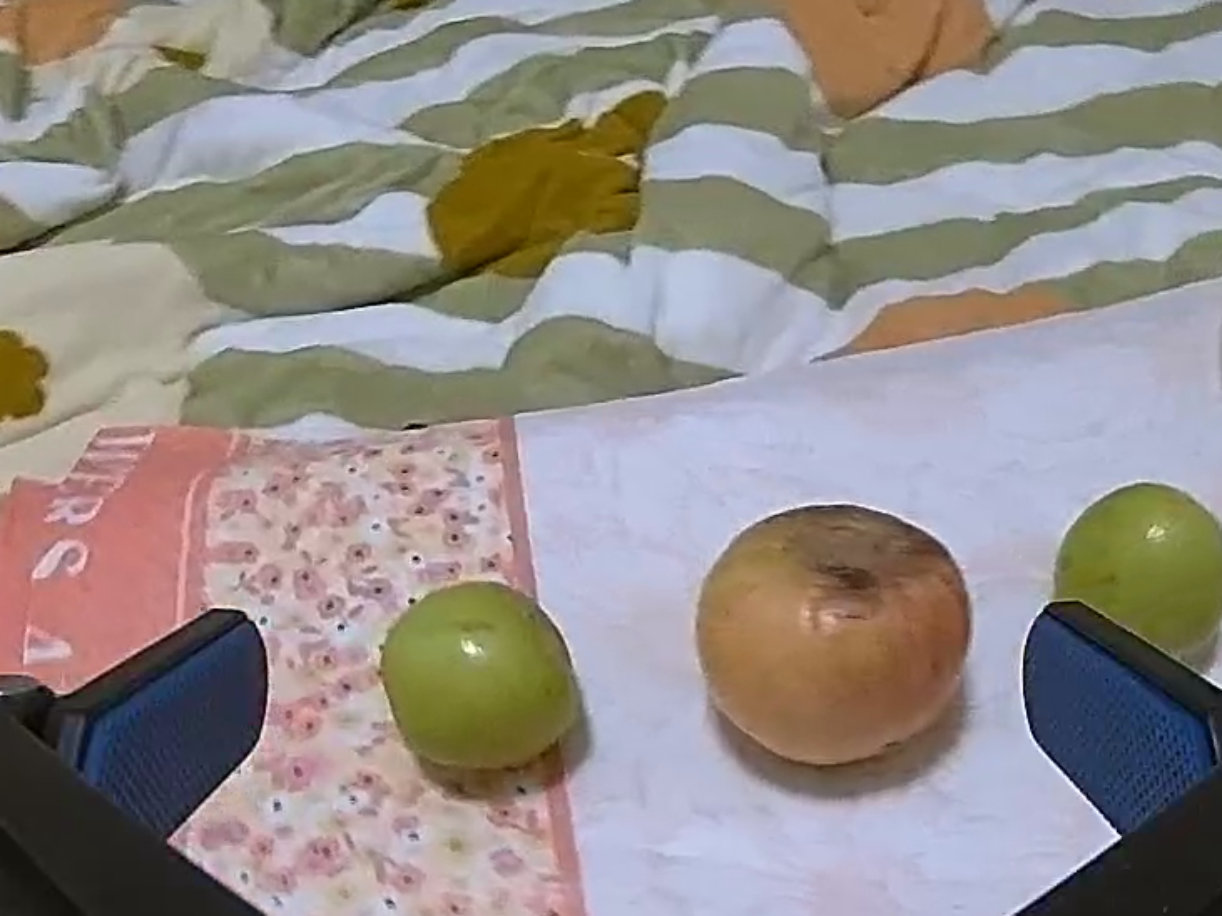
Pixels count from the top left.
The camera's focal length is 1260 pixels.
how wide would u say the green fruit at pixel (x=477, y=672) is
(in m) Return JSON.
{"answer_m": 0.049}

